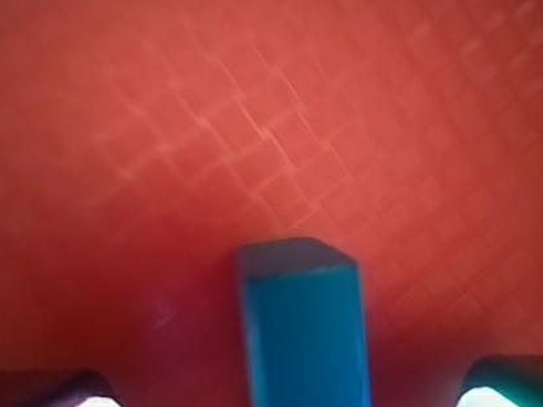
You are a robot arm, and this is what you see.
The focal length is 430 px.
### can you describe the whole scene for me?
a blue block with a darker end sits on a red surface that has a woven, grid-like texture. the dark tips of a gripper show at the bottom left and bottom right corners, with bright patches on them. the picture is a bit blurry overall.

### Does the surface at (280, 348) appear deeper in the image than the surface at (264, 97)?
no

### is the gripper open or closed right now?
it's open, with the two tips spread apart at the bottom corners.

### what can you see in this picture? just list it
blue block, red woven-looking surface, gripper tips

